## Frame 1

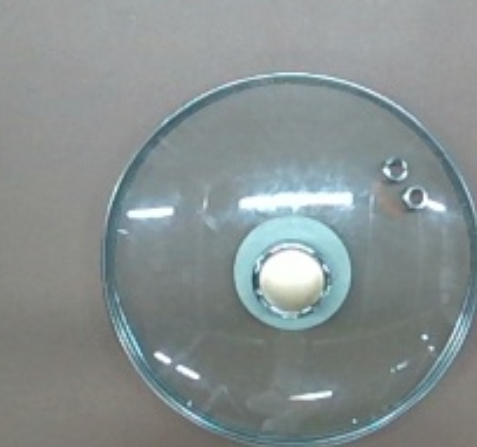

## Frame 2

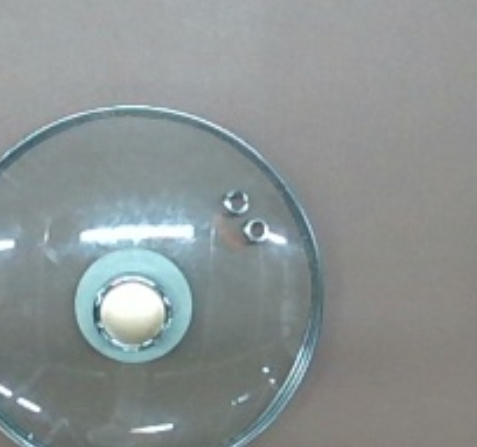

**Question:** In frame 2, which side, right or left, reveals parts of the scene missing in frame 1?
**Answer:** right

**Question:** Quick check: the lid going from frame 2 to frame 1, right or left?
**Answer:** right

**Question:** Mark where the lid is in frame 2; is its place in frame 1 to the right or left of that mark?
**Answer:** right

